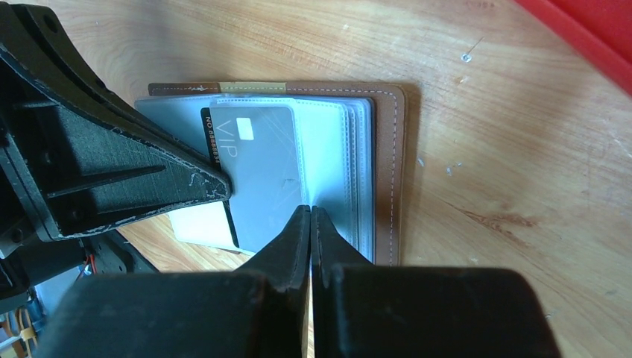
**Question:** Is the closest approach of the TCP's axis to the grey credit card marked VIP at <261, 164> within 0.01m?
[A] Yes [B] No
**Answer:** B

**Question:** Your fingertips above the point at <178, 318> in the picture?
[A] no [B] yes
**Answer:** B

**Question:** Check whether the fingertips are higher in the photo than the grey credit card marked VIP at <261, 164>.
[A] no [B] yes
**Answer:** A

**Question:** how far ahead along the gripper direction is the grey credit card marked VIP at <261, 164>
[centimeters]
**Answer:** 2.3cm

